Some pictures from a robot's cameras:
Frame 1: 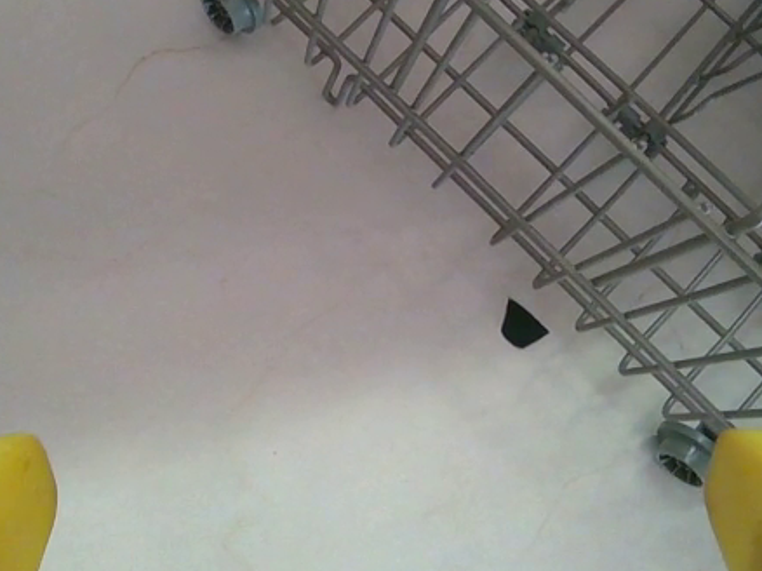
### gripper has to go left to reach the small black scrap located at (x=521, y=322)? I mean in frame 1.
no

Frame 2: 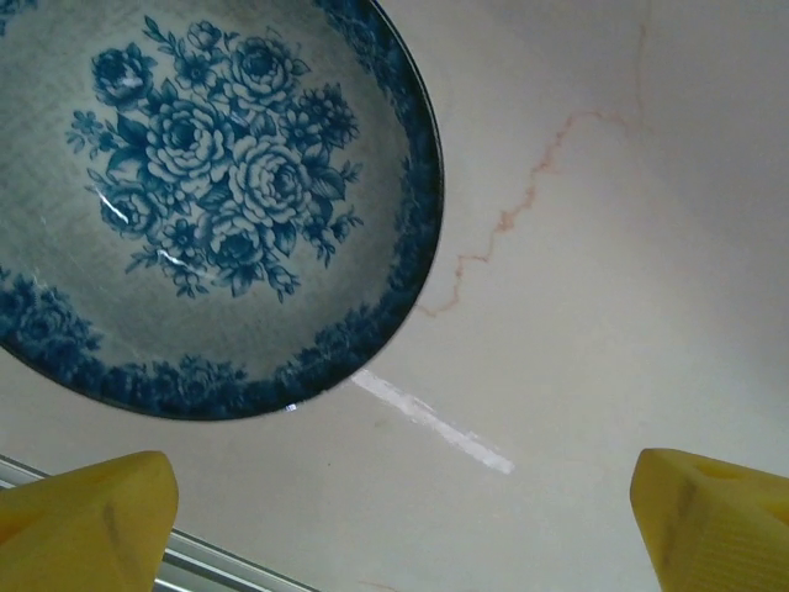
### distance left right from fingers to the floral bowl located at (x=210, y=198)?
5.9 cm left

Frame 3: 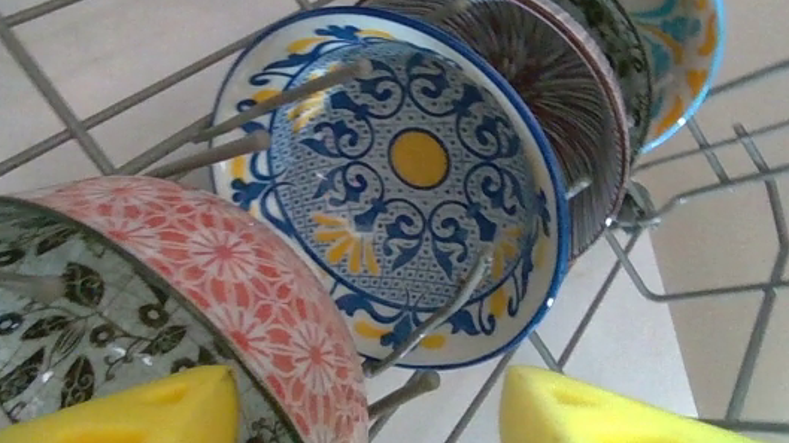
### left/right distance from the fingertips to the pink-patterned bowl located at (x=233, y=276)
2.5 cm left

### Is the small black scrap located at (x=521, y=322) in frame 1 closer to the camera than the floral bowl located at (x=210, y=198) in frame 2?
no

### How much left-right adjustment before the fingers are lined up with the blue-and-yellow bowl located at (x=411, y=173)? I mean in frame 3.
1.6 cm right

